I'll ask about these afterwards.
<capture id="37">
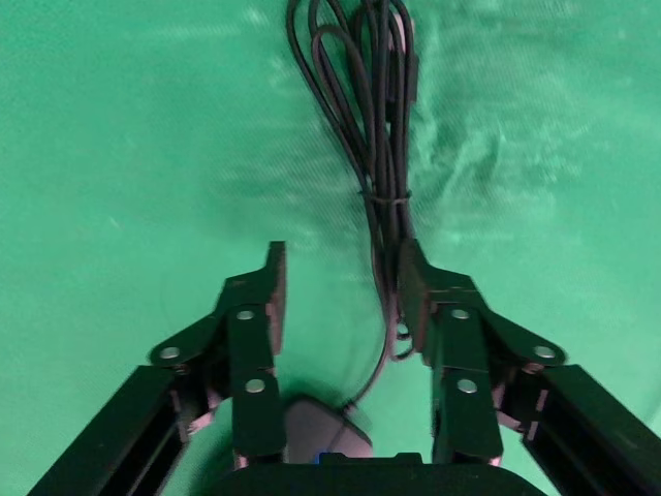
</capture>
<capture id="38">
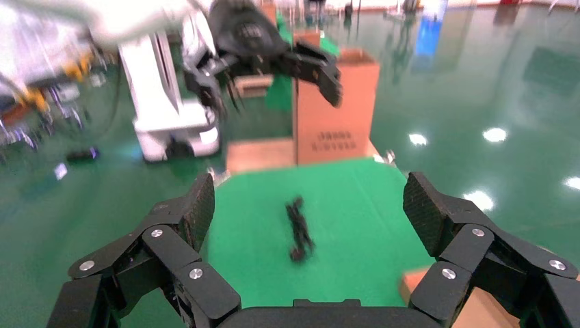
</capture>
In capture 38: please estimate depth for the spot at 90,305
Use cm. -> 7.1
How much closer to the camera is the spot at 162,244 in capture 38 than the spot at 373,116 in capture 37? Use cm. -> 6.9
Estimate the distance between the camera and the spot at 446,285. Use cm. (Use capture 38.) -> 7.5
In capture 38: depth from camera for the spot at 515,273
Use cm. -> 8.9
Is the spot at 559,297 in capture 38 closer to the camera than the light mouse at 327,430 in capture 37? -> Yep
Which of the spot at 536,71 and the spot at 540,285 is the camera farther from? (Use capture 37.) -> spot at 540,285
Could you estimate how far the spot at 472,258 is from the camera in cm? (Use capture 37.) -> 19.4
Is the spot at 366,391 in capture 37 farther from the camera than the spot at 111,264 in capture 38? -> Yep
